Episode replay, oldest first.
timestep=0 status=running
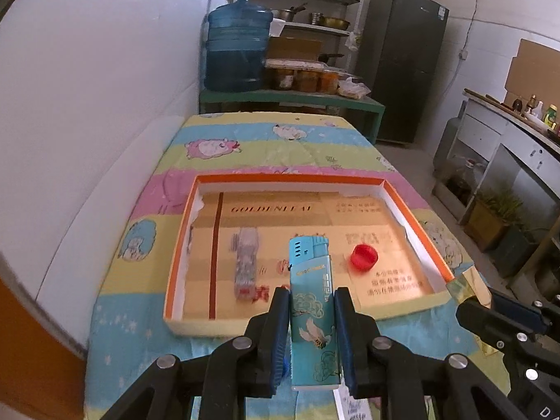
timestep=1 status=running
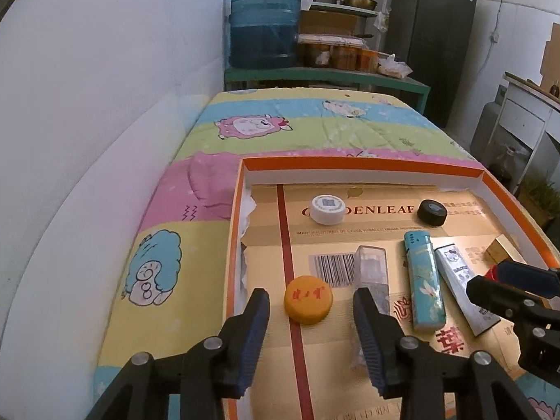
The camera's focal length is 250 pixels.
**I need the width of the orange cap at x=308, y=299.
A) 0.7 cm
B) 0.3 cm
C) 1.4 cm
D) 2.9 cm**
D

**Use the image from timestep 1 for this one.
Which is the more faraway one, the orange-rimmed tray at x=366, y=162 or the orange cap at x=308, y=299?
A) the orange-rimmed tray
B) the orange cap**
A

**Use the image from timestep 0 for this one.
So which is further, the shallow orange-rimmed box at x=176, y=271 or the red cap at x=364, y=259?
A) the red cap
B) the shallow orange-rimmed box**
A

